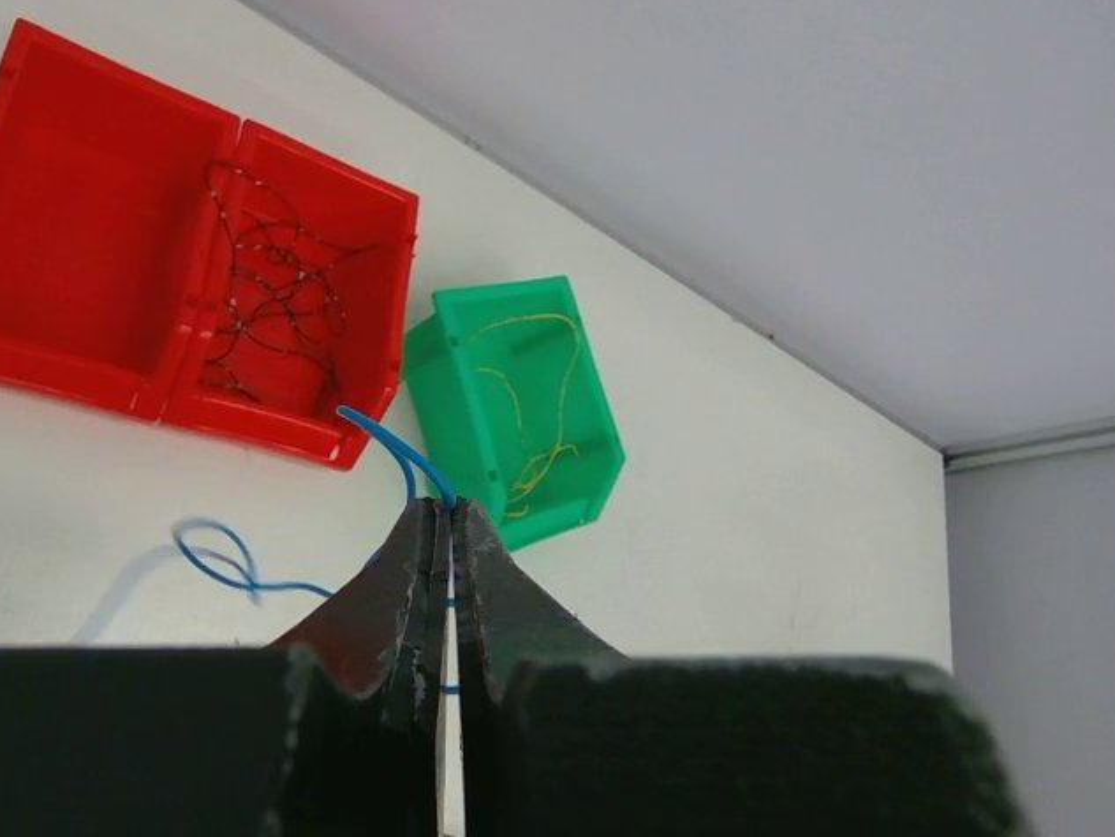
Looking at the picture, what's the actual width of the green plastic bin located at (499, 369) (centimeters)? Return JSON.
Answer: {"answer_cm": 13.1}
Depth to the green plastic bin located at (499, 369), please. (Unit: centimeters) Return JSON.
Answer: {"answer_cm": 56.4}
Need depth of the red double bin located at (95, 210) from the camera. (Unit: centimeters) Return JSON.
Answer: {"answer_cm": 46.0}
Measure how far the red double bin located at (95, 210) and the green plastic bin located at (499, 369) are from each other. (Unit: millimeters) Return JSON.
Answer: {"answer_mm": 284}
